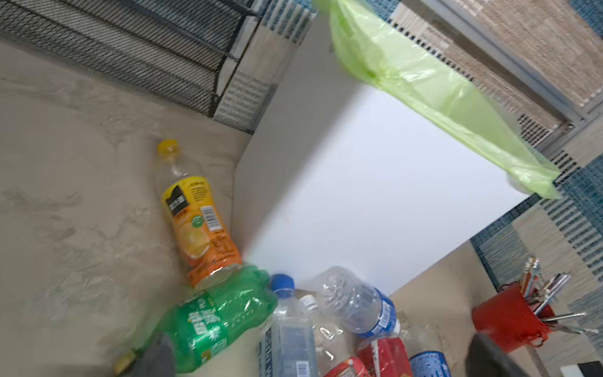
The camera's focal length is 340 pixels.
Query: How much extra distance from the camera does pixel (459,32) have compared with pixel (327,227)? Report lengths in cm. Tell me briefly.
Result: How much farther pixel (459,32) is than pixel (327,227) from the camera: 20.1cm.
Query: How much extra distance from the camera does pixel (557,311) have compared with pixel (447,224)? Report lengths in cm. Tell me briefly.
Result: How much farther pixel (557,311) is than pixel (447,224) from the camera: 32.6cm.
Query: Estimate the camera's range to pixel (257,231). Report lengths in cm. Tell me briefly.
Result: The range from the camera to pixel (257,231) is 40.6cm.
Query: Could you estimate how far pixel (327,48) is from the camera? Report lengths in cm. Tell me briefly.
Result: Seen from the camera, pixel (327,48) lies at a depth of 35.8cm.
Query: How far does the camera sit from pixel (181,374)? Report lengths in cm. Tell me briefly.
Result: The z-distance from the camera to pixel (181,374) is 36.7cm.
